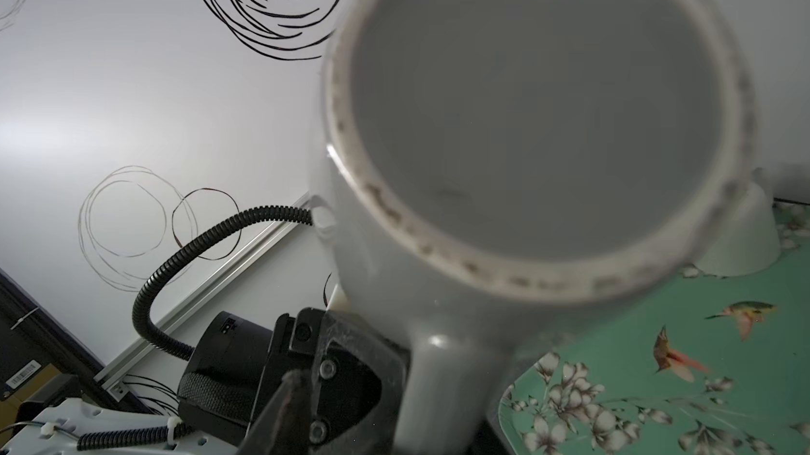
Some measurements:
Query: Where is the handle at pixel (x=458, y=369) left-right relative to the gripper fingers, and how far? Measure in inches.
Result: 0.6 inches to the right
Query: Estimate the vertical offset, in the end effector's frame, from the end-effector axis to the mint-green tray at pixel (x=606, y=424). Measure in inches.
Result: 11.7 inches down
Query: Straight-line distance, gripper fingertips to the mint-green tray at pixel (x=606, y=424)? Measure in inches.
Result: 17.1 inches
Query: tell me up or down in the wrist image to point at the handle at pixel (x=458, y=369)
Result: Up
